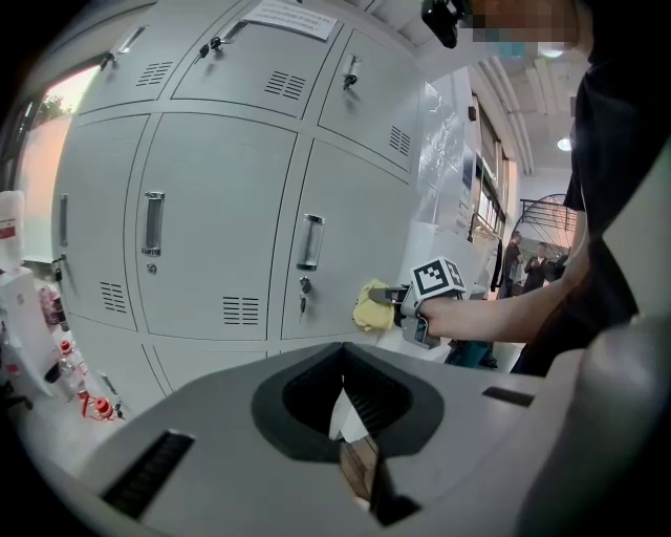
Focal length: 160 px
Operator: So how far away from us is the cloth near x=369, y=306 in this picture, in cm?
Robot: 36.5
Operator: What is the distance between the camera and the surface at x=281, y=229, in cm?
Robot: 27.1
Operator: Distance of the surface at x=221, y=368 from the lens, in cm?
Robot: 27.9
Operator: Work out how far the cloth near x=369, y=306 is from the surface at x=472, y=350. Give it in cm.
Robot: 144.6
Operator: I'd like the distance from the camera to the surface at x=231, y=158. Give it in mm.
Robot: 201
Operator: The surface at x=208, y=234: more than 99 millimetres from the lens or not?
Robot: Yes
